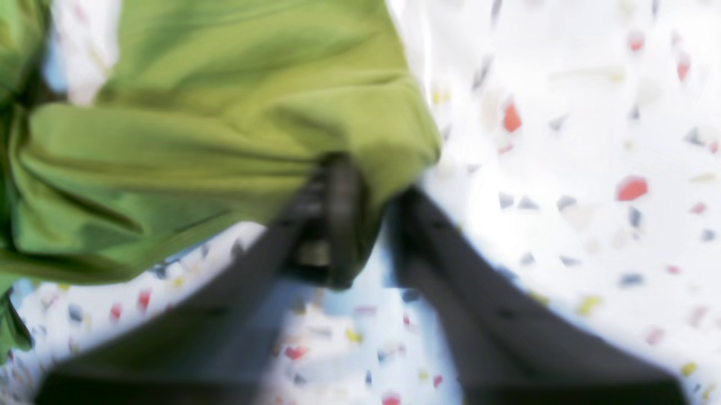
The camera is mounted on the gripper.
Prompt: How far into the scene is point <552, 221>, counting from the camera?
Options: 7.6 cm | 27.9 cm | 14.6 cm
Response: 14.6 cm

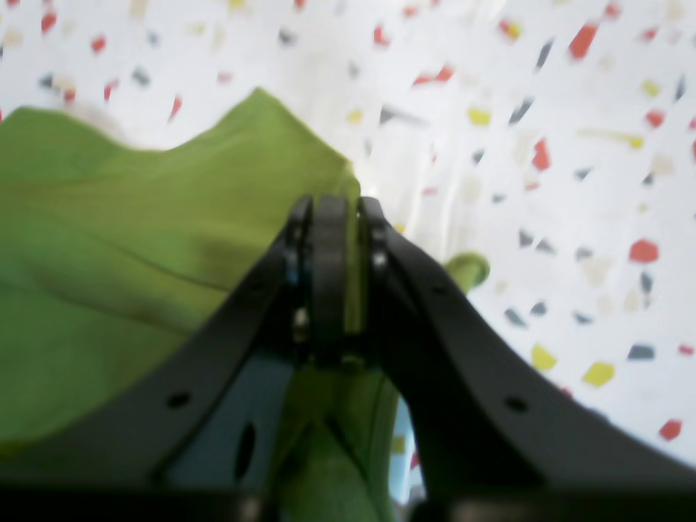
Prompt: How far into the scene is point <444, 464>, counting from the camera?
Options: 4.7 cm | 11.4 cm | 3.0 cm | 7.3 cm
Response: 7.3 cm

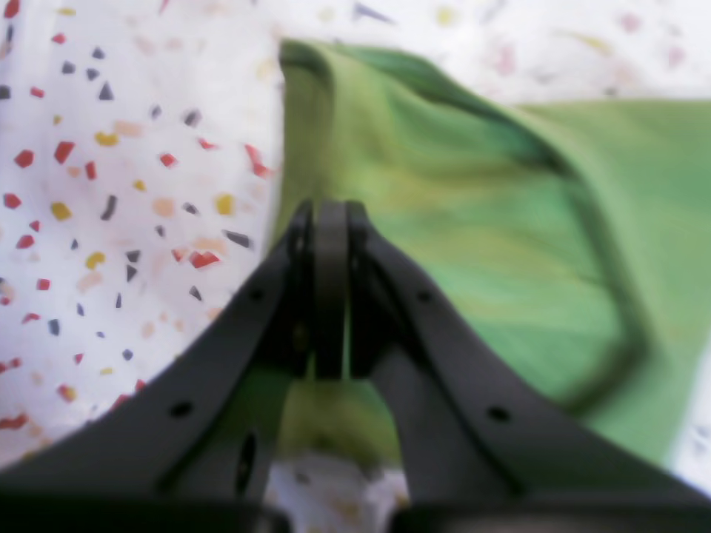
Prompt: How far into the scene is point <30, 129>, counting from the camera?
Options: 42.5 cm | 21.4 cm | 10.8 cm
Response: 21.4 cm

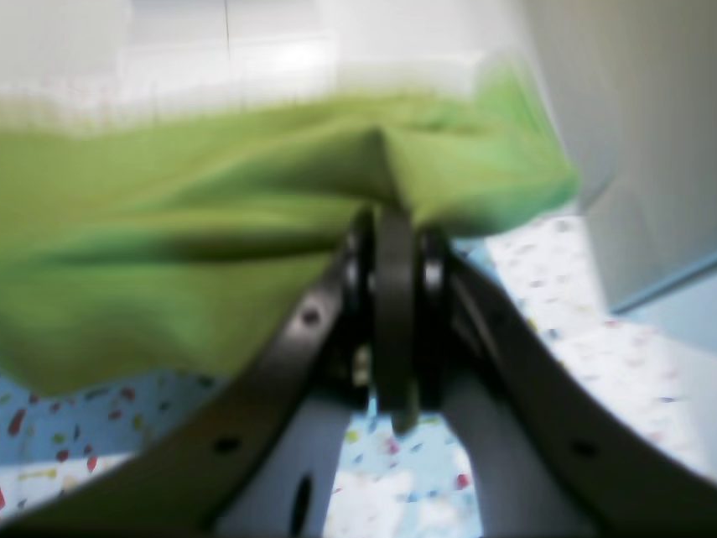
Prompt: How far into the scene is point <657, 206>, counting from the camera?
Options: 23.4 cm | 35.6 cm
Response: 35.6 cm

